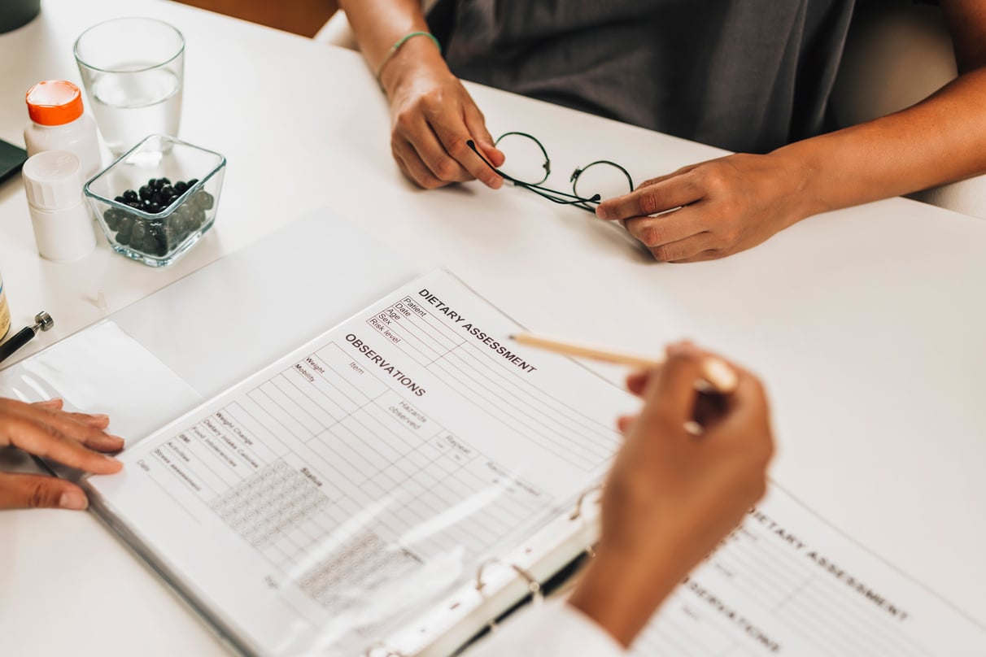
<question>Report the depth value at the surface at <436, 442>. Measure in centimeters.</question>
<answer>82.0 cm.</answer>
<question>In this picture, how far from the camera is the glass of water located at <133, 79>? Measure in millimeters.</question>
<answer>994 mm.</answer>
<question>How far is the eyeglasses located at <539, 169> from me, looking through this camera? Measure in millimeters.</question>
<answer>1022 mm.</answer>
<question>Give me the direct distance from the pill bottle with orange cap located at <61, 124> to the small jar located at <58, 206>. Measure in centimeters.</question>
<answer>6.5 cm.</answer>
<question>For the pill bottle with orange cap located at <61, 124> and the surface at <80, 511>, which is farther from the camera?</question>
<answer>The pill bottle with orange cap located at <61, 124>.</answer>
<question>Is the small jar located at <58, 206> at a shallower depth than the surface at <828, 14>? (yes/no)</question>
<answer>Yes.</answer>
